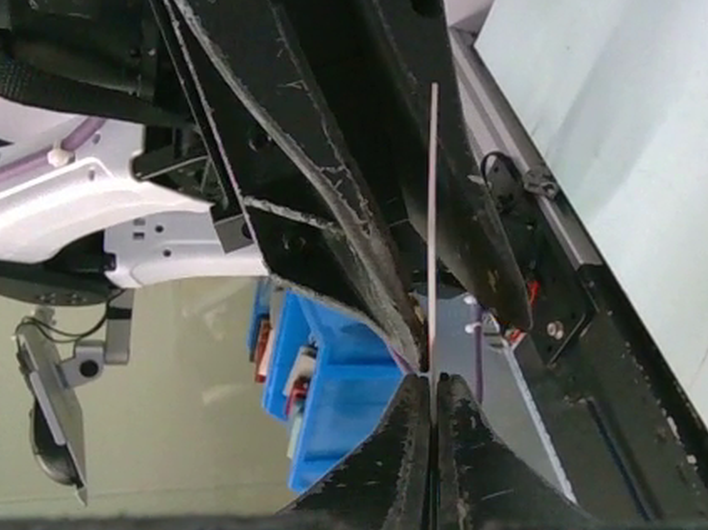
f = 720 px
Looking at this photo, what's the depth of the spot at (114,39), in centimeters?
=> 25
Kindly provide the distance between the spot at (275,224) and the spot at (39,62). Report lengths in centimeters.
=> 11
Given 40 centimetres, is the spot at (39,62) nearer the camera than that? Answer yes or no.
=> yes
